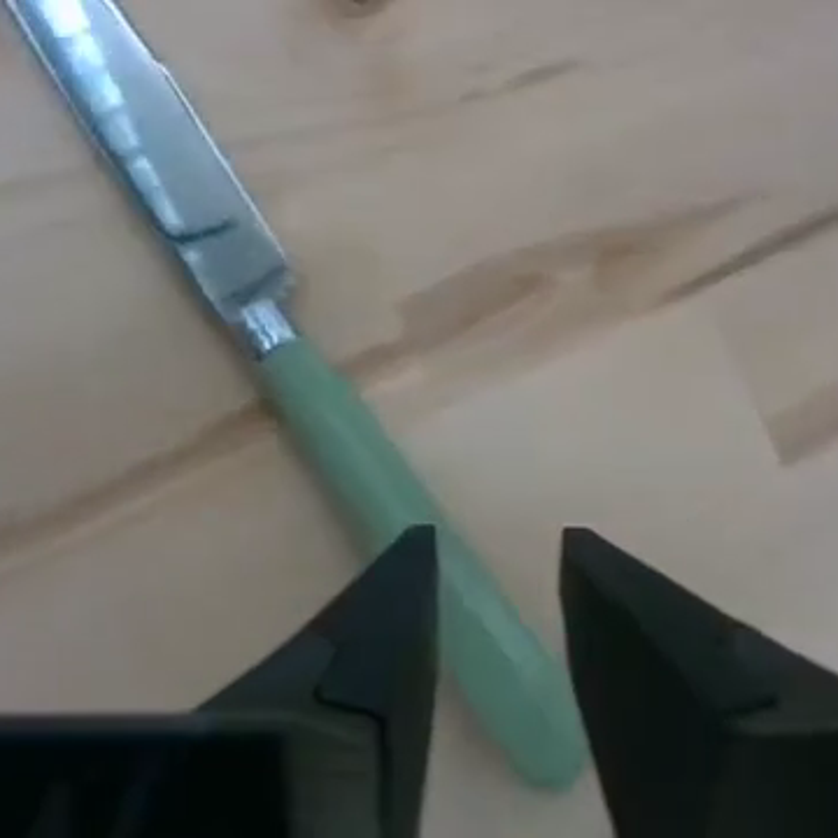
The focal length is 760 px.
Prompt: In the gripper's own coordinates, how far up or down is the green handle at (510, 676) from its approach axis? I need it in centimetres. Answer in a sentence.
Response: Shift 3.9cm down.

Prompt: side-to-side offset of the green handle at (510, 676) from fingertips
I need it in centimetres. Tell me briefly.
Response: About 0.5cm to the right.

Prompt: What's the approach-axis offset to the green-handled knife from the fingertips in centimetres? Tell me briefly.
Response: About 5.8cm along the axis.

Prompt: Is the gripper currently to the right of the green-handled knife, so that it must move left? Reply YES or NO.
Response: YES

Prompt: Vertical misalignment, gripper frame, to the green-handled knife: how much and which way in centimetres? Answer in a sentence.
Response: Move 6.6cm up.

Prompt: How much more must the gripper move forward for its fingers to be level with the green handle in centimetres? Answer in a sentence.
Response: The green handle is 2.3cm ahead.

